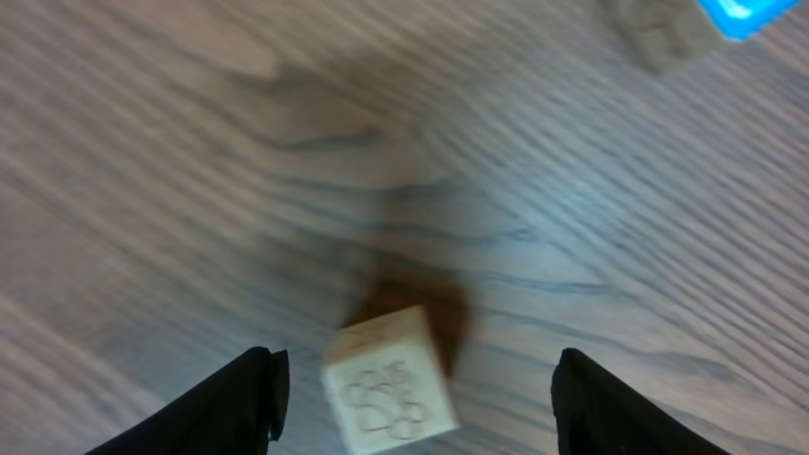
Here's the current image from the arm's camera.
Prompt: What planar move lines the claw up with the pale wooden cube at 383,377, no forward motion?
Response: left 0.005m, down 0.012m

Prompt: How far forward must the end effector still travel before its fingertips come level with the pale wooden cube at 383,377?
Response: 0.010m

